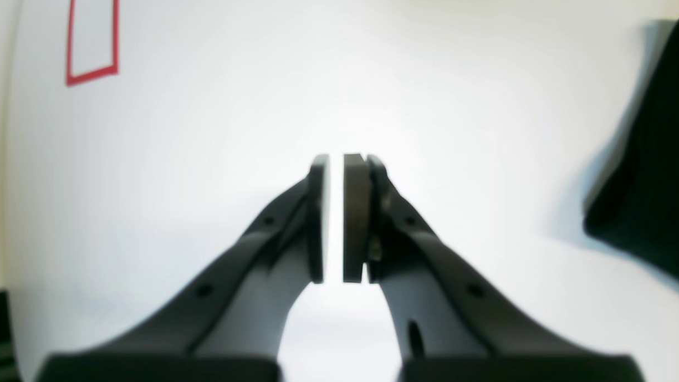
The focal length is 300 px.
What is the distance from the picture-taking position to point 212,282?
64mm

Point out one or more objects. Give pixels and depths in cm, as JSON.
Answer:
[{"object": "T-shirt", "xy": [648, 183], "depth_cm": 13.0}]

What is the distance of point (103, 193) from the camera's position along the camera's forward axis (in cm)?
30.6

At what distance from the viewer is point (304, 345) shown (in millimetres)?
205

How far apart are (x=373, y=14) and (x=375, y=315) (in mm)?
187

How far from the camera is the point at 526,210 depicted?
152mm

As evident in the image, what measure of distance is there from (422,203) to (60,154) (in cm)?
40.5

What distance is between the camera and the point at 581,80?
143 millimetres

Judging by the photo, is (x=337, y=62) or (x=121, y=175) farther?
(x=121, y=175)

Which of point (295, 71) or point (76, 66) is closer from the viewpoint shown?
point (295, 71)

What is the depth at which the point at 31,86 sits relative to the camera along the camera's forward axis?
1.222ft

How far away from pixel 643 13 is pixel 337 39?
0.157 metres

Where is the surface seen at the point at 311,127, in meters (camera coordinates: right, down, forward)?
(-0.019, -0.043, 0.206)

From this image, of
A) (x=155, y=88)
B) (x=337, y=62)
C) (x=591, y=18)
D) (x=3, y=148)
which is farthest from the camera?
(x=3, y=148)

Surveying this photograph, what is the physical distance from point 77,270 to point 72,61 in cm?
23.1

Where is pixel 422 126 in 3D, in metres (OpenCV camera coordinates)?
(0.048, -0.037, 0.174)

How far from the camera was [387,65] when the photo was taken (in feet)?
0.604

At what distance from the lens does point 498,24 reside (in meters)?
0.159
